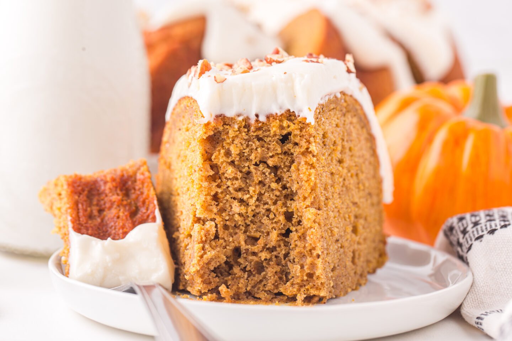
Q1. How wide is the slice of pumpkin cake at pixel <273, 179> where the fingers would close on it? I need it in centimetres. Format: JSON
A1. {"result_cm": 8.7}

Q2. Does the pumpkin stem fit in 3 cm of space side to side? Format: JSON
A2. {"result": true}

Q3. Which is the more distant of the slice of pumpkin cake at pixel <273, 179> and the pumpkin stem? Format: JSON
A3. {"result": "pumpkin stem"}

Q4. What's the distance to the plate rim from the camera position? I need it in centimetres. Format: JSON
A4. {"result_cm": 29.2}

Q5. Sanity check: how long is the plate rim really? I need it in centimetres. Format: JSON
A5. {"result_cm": 15.0}

